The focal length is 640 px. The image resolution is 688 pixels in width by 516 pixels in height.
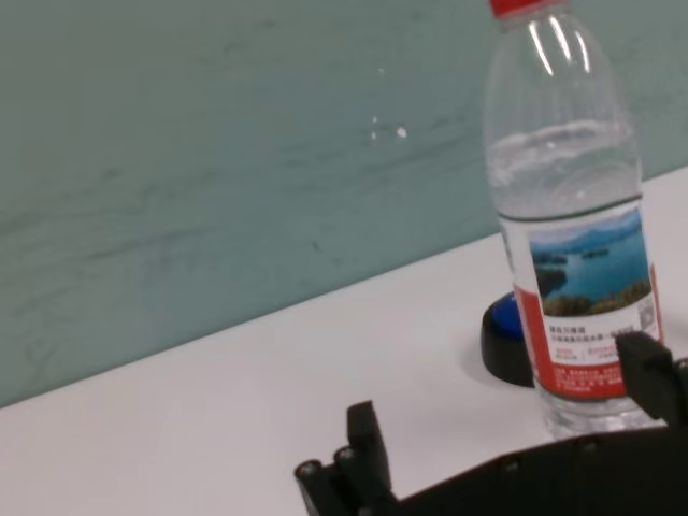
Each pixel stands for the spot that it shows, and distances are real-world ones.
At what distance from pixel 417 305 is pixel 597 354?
0.814ft

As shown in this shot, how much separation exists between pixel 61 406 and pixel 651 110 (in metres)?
0.610

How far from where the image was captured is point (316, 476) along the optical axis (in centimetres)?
16.1

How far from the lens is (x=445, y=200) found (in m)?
0.616

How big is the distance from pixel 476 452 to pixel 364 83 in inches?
13.56

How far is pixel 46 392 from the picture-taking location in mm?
564

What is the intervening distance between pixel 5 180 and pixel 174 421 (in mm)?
234

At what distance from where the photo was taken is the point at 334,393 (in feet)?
1.424

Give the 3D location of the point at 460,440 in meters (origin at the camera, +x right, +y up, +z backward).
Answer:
(0.059, -0.093, -0.355)

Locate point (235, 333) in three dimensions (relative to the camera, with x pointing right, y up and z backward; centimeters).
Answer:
(-10.4, -5.7, -57.7)

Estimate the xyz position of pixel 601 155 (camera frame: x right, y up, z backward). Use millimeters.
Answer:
(99, 45, -258)

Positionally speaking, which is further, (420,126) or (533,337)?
(420,126)

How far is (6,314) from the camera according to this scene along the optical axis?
1.760 ft

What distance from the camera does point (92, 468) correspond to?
43.1 centimetres

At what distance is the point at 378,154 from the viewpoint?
0.585 meters

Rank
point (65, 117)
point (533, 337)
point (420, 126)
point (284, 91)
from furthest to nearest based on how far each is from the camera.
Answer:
point (420, 126), point (284, 91), point (65, 117), point (533, 337)

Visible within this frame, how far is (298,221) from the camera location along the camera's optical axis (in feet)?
1.910

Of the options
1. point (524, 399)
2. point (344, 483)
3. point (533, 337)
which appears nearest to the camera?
point (344, 483)

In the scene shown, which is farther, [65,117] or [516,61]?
[65,117]

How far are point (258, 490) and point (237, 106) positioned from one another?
1.041ft

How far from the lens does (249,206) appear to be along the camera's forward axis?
0.566 metres

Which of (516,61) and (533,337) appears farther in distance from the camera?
(533,337)

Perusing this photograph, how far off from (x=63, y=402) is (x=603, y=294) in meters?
0.446
